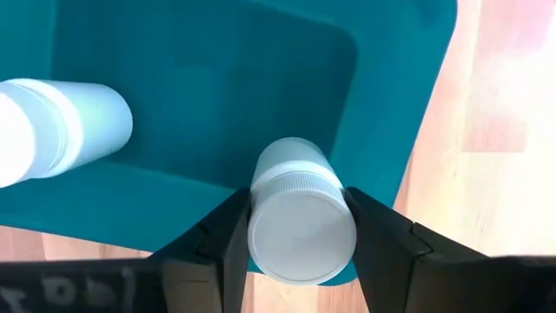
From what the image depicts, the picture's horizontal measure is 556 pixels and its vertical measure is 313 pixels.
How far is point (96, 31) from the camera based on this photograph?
0.15 metres

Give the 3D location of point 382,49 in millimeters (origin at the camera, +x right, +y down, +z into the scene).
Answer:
(62, -61, 163)

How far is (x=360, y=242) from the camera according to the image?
0.09 metres

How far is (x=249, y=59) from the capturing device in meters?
0.16

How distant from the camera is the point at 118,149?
160mm

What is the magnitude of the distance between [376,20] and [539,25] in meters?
0.10

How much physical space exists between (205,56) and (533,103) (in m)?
0.21

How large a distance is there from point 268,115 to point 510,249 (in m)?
0.20

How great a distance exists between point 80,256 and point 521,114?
299 millimetres

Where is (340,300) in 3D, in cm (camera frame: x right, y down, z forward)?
(4.6, 10.3, 19.9)

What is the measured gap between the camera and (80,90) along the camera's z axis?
12.3 centimetres

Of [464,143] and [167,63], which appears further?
[464,143]

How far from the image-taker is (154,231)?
176 millimetres

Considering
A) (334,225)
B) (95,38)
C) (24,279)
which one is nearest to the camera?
(24,279)

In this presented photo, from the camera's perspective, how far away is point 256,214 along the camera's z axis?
0.284 feet

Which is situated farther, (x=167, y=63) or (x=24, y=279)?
(x=167, y=63)

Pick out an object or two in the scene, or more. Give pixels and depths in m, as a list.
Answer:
- bottle (299, 216): 0.086 m
- basket (217, 96): 0.164 m

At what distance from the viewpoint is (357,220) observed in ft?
0.29
